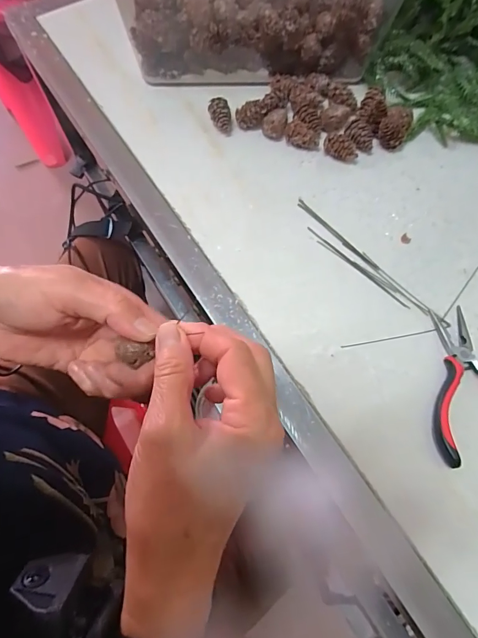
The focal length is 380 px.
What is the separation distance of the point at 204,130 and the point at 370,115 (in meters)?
0.17

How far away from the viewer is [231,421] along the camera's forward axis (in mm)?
179

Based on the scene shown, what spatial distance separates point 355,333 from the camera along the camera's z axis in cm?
32.7

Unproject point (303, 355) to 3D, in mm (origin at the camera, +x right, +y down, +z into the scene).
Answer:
(54, 30, 319)

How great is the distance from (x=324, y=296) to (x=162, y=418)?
21.1 centimetres

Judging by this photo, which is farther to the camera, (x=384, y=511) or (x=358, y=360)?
(x=358, y=360)

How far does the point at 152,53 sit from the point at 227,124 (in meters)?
0.11

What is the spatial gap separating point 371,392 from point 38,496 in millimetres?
260

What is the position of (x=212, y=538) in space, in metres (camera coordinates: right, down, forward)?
(-0.011, 0.096, 0.165)

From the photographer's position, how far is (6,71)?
100.5cm

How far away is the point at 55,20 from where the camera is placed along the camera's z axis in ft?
1.51

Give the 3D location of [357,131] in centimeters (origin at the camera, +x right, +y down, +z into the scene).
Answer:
(12.0, -19.0, 38.4)

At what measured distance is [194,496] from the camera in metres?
0.16

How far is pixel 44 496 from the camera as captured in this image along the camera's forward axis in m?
0.26

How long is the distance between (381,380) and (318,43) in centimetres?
34.8

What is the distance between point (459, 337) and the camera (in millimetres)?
322

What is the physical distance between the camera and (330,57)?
0.40m

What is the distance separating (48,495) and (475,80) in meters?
0.56

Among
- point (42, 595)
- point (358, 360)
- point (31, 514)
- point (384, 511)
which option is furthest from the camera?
point (358, 360)

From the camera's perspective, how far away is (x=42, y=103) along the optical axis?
3.490 ft

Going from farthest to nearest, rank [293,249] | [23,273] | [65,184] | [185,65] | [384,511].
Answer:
[65,184], [185,65], [293,249], [384,511], [23,273]

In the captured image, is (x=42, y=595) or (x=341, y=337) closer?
(x=42, y=595)
